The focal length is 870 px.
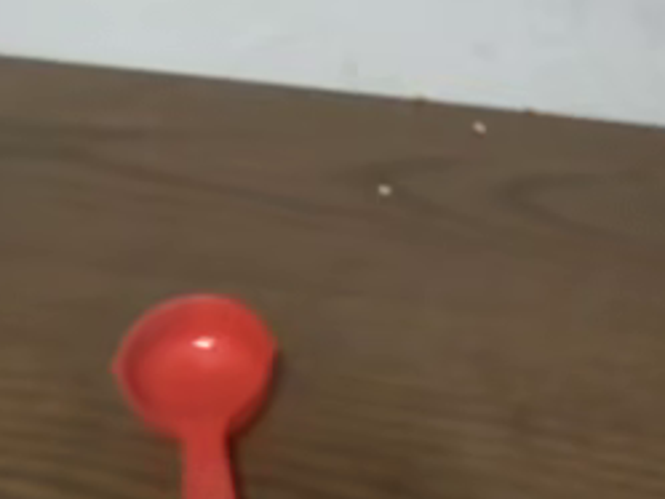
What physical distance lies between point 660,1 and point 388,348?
0.296 meters

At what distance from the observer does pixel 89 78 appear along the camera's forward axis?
2.017 ft

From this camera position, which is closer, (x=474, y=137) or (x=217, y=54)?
(x=474, y=137)

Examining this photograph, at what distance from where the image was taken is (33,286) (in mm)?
453

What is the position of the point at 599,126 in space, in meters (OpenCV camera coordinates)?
(0.184, -0.084, 0.582)

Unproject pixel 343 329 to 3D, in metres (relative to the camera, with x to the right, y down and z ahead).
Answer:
(0.006, 0.040, 0.431)

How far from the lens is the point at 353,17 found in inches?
22.68

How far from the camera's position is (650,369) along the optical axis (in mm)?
412

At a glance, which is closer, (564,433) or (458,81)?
(564,433)

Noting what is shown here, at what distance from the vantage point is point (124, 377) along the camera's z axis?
1.211 feet

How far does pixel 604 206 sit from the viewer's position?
0.515 m

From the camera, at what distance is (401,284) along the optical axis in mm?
458

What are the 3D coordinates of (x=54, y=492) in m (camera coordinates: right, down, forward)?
(-0.111, 0.098, 0.358)

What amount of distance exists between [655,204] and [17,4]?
44.5cm

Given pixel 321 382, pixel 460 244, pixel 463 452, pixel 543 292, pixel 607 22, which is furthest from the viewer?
pixel 607 22

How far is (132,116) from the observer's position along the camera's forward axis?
1.900 ft

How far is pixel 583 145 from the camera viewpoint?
56.4 cm

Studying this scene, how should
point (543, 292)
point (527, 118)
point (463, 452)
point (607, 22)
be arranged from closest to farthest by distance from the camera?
point (463, 452) → point (543, 292) → point (607, 22) → point (527, 118)

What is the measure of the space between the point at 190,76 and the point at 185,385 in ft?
1.001

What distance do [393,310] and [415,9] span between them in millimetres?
227

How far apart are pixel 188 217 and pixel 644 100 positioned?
316 millimetres

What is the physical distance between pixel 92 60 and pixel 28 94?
5.6 centimetres

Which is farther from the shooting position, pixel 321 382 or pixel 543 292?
pixel 543 292
